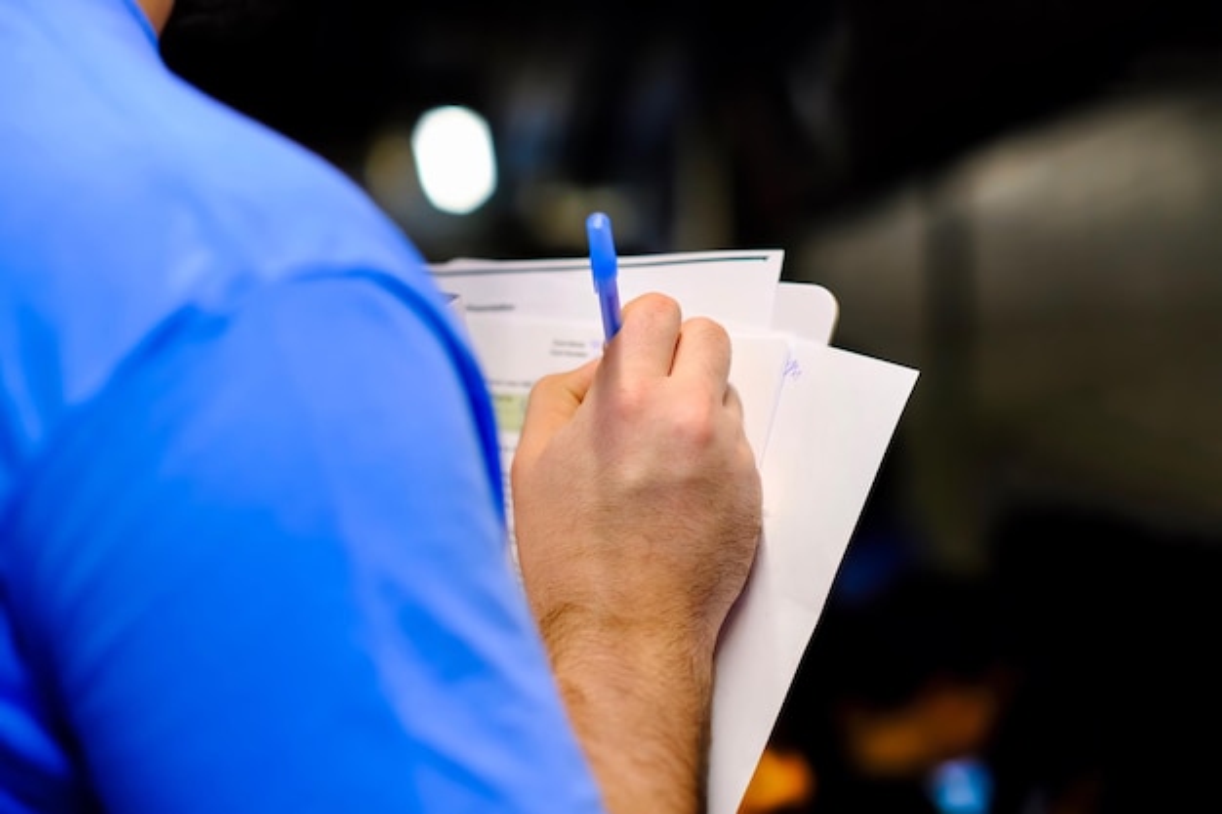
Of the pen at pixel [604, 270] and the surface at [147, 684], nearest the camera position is the surface at [147, 684].
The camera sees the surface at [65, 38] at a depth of 60.4 cm.
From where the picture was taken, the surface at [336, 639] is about 55.2 cm away.
